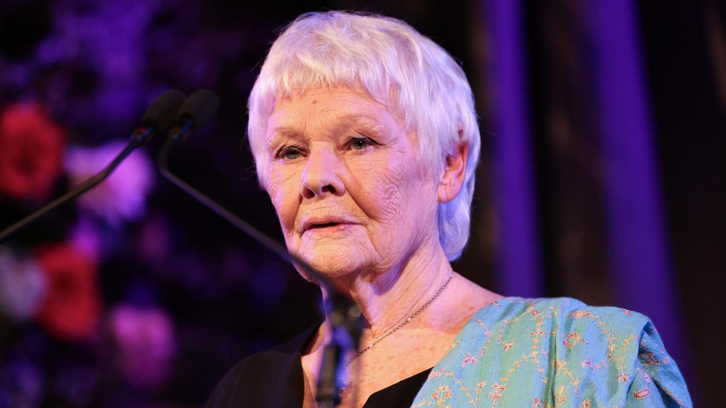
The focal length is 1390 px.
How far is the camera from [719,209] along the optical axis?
144 inches

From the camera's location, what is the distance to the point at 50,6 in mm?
5504

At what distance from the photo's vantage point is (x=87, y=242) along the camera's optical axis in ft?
17.5

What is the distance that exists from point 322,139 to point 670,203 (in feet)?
4.35

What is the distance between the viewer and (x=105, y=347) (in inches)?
204

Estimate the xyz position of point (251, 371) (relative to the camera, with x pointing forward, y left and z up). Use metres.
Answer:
(3.41, 0.27, -0.41)

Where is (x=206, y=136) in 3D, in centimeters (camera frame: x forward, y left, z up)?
(557, 63, 27)

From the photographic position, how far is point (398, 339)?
2994 millimetres

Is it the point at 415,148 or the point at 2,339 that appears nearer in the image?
the point at 415,148

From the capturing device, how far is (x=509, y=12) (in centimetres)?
484

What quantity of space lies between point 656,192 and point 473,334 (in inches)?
54.3

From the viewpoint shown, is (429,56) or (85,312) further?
(85,312)

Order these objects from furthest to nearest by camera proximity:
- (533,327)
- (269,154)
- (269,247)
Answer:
(269,154)
(533,327)
(269,247)

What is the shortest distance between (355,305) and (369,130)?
36.8 inches

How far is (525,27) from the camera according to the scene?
4.80 meters

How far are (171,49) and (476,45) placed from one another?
141 cm

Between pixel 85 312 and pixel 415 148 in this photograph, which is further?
pixel 85 312

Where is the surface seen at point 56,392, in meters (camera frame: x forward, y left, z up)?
(5.02, 1.10, -0.68)

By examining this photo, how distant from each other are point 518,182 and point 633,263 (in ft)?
2.28

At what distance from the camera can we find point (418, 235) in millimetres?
3064

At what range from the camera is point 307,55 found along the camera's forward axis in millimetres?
3068

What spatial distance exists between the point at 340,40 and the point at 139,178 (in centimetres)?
261

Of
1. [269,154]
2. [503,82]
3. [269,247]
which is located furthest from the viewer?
[503,82]
